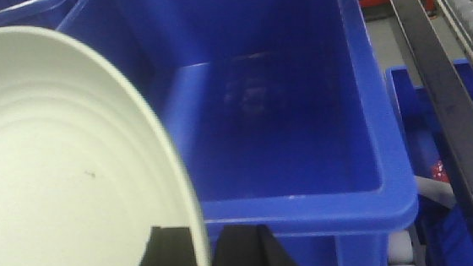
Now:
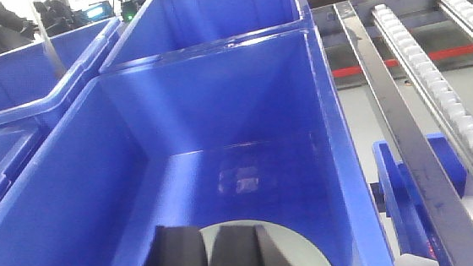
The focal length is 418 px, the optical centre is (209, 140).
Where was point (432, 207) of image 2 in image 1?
[442, 110]
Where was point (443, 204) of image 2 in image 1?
[455, 107]
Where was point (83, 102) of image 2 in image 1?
[86, 2]
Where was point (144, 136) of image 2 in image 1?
[151, 45]
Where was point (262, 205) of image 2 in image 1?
[269, 113]
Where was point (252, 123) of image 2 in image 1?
[263, 33]
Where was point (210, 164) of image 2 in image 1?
[218, 75]
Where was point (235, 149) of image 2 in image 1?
[243, 60]
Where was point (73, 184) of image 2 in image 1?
hidden
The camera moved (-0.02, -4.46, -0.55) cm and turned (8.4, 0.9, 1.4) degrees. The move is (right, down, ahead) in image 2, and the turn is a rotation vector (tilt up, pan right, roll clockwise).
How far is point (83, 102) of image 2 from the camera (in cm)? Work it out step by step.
Same point in image 1: (86, 2)
Lens distortion: small
With the camera's turn undone = (86, 2) rotated by (-8.4, -0.9, -1.4) degrees = (81, 70)
Parallax in y = 70 - 102 = -32 px
Pixels from centre = 70 - 140 = -70 px
Depth = (focal length * move down - pixels from centre * move ahead) / parallax = (418 * (-4.46) - (-70) * (-0.55)) / (-32) = (-1864.28 - 38.5) / (-32) = -1902.78 / (-32) = 59.5 cm
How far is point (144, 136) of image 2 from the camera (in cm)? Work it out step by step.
Same point in image 1: (151, 45)
Lens distortion: small
With the camera's turn undone = (151, 45) rotated by (-8.4, -0.9, -1.4) degrees = (144, 109)
Parallax in y = 109 - 136 = -27 px
Pixels from centre = 109 - 140 = -31 px
Depth = (focal length * move down - pixels from centre * move ahead) / parallax = (418 * (-4.46) - (-31) * (-0.55)) / (-27) = (-1864.28 - 17.05) / (-27) = -1881.33 / (-27) = 69.7 cm
